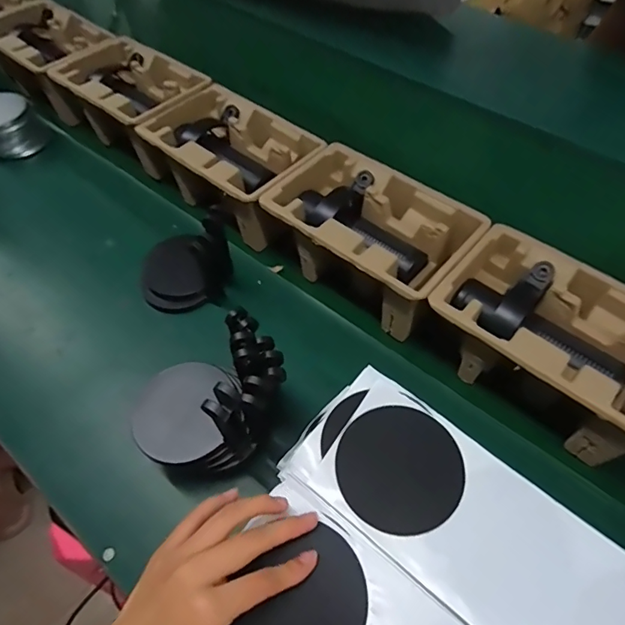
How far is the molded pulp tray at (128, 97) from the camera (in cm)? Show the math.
Edges: (101, 141), (208, 76)
True size ≈ 20.0 cm
Size in pixels = √((208 - 101)² + (141 - 76)²) = 125 px
Focal length ≈ 460 px
Depth = focal length · true size / size in pixels = 460 · 20.0 / 125 = 73.6 cm
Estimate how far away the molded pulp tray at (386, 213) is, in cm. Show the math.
Edges: (258, 198), (424, 311)
True size ≈ 24.2 cm
Size in pixels = √((424 - 258)² + (311 - 198)²) = 201 px
Depth = focal length · true size / size in pixels = 460 · 24.2 / 201 = 55.4 cm
